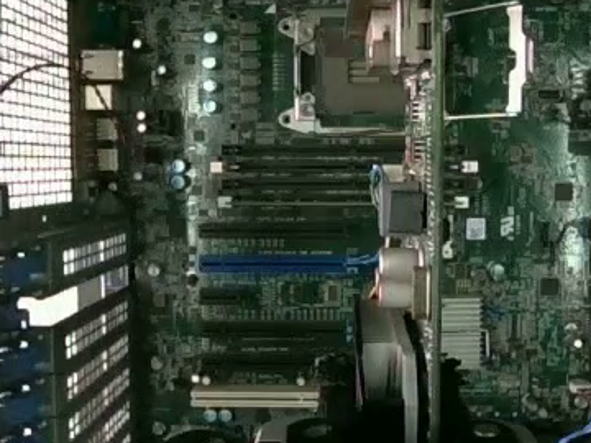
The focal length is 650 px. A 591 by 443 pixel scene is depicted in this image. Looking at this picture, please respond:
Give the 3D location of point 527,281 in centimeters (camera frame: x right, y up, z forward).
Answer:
(14.2, -3.7, 38.4)

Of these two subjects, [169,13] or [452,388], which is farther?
[169,13]

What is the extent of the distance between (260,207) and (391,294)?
254mm

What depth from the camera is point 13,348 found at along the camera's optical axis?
0.297 meters

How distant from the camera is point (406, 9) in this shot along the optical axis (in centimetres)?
12.5

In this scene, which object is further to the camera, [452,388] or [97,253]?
[97,253]

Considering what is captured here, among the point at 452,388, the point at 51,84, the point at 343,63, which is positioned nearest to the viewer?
the point at 452,388

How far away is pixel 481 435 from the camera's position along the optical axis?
109 mm

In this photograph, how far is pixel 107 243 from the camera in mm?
369

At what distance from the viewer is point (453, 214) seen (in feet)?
1.264

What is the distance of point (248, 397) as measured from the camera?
1.304ft

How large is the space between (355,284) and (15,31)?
0.227 m

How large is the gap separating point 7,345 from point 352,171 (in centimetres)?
20.3

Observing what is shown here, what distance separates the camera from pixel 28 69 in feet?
1.031

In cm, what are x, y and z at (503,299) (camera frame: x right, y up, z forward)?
(12.7, -4.8, 38.7)

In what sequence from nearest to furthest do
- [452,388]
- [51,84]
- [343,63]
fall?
[452,388]
[51,84]
[343,63]

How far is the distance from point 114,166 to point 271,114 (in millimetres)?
98

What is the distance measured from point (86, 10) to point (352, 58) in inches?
6.17

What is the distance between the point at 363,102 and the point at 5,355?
0.229 m

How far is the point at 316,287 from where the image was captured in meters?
0.398

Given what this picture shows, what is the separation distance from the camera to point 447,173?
1.244ft

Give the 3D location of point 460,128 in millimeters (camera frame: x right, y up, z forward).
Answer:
(99, 56, 380)
